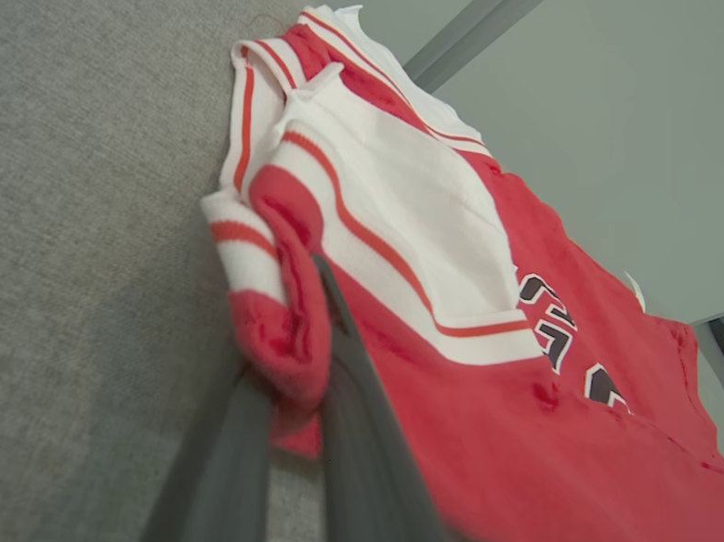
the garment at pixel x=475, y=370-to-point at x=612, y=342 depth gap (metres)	0.127
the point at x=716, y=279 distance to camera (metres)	1.021
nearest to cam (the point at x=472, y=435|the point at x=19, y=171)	point at x=19, y=171
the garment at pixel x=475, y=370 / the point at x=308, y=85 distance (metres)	0.121
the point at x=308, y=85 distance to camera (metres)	0.173
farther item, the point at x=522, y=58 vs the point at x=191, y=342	point at x=522, y=58
